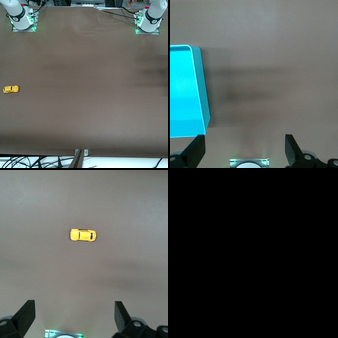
Looking at this photo, what's the depth of the spot at (252, 143)? In inches, please.
Answer: about 25 inches
Distance between the spot at (221, 38) and the bin seen at (204, 98) please
In inches, please.
Answer: about 9 inches
From where this photo was taken, how far away is the spot at (324, 104)? In inches, please.
Answer: about 23 inches
What depth does the camera see the bin seen at (204, 98) at? In inches, please.
Answer: about 20 inches
